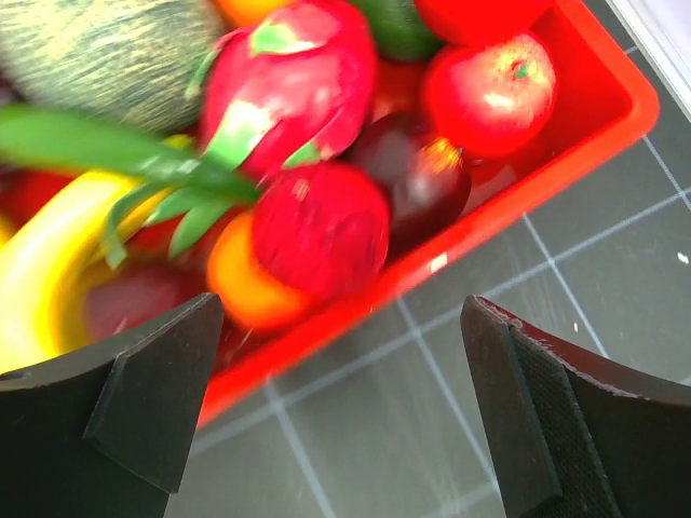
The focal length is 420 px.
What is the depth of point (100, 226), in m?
0.228
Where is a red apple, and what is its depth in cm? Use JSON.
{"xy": [488, 99], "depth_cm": 22.4}
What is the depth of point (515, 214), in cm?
21.6
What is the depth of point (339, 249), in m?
0.183
